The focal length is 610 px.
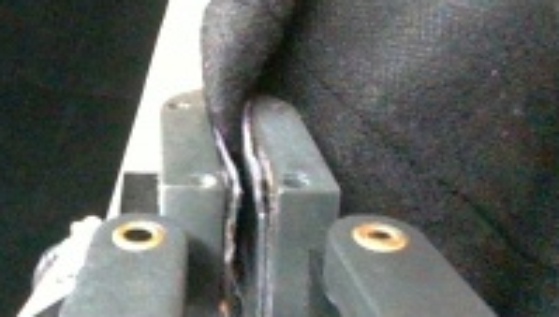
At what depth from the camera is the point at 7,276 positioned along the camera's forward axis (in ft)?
4.322

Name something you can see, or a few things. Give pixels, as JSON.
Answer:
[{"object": "bag", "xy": [526, 18]}]

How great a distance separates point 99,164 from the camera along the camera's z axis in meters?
1.370

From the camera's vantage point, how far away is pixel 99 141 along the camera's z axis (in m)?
1.348

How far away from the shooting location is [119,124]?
1.365 meters

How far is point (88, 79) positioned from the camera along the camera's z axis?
1.271 m
